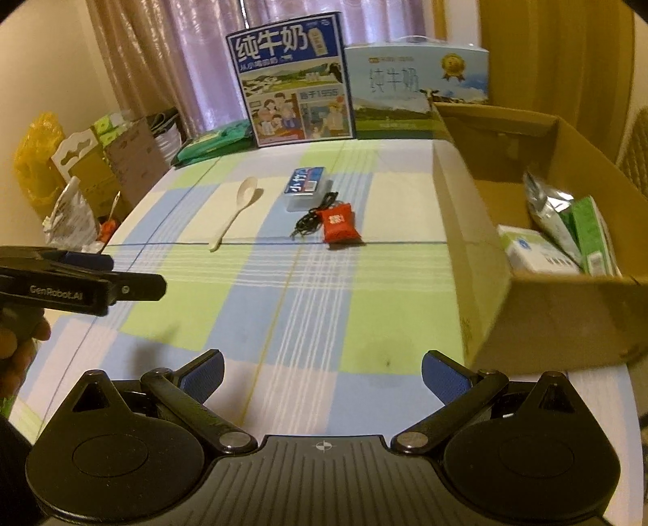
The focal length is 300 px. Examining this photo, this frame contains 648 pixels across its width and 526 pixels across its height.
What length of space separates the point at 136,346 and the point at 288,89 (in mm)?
530

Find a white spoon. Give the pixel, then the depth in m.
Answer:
(241, 204), 0.478 m

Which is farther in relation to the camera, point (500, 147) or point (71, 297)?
point (500, 147)

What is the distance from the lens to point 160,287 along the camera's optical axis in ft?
0.632

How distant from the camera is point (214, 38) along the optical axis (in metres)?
1.102

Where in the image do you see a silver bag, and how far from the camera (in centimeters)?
(547, 206), 29.1 centimeters

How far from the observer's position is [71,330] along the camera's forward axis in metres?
0.350

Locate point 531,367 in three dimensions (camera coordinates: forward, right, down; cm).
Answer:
(20.6, 17.7, 7.5)

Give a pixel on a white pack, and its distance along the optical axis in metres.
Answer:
(535, 251), 0.240 metres

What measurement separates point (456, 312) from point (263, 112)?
0.544 meters

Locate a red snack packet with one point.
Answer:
[338, 223]

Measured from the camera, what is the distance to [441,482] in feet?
0.137

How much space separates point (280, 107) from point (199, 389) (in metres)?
0.605

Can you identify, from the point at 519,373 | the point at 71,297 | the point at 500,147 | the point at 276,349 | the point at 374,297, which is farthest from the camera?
the point at 500,147

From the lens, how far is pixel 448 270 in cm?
32.1

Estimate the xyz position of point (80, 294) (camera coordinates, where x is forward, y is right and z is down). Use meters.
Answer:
(0.123, -0.128, 0.008)

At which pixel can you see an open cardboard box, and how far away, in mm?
(466,251), 244 mm

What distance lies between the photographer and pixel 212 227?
45.3cm

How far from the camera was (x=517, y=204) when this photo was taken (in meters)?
0.375

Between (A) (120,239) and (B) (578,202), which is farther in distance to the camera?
(A) (120,239)

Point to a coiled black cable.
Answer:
[312,219]

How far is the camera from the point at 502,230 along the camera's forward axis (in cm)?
25.7

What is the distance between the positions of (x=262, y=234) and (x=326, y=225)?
9.8cm
